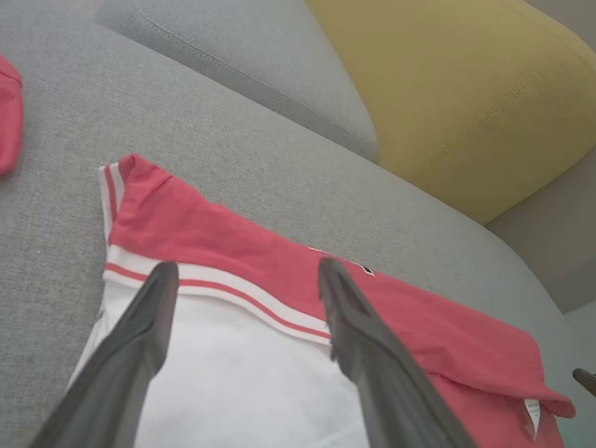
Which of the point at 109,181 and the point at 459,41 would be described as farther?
the point at 459,41

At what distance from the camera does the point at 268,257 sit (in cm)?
22.5

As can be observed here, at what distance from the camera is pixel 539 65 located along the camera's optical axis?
2.128 feet

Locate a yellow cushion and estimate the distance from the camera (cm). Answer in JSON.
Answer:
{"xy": [450, 71], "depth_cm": 75.3}

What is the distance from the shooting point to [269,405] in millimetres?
177

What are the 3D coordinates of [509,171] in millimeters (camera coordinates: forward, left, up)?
(773, -421, 105)

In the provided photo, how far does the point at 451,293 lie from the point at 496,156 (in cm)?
46.1

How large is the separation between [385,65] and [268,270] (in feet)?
2.73

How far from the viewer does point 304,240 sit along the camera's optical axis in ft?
0.94

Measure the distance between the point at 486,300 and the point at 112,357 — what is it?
452 mm

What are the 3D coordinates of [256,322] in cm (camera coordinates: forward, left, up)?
(20.0, 2.4, -5.6)

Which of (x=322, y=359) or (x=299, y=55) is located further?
(x=299, y=55)

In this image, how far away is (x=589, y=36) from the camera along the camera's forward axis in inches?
35.04

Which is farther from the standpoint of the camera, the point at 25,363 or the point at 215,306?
the point at 215,306

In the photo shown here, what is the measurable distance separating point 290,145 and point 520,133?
0.53 meters

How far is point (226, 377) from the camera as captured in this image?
171mm

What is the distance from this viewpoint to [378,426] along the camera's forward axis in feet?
0.22

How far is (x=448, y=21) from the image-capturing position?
31.73 inches
